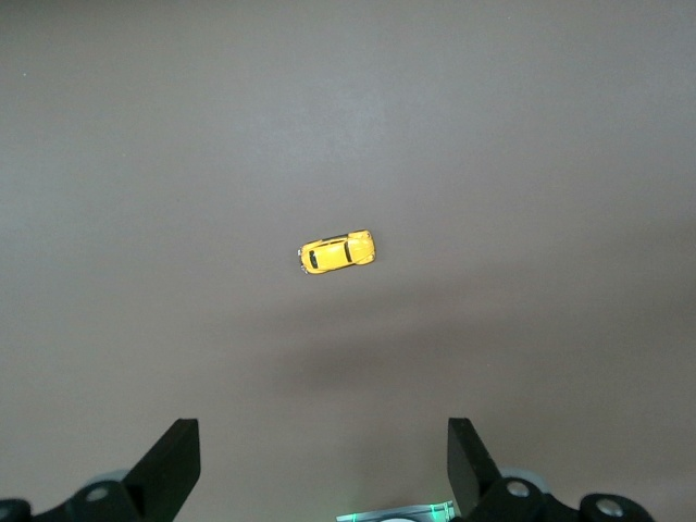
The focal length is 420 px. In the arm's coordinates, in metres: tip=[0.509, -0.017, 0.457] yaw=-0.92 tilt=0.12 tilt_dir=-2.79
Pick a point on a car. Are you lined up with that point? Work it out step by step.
Car: pixel (337, 250)
Spot straight below the gripper: (355, 246)
Gap right in the picture ~ -0.024 m
Gap up in the picture ~ -0.004 m
Picture right, in the arm's axes = (cos(yaw), sin(yaw)) = (cos(-0.92), sin(-0.92)) = (0.606, -0.796)
Picture up, in the arm's axes = (-sin(yaw), cos(yaw)) = (0.796, 0.606)
Move = gap right * picture right + gap up * picture up = -0.024 * (0.606, -0.796) + (-0.004) * (0.796, 0.606) = (-0.018, 0.017) m
Target = tip + move = (0.509, -0.017) + (-0.018, 0.017) = (0.491, 0.000) m
Distance to move = sqrt((-0.018)**2 + 0.017**2) = 0.025 m
Lined up (within 0.02 m)? 0.025 >= 0.02, so no
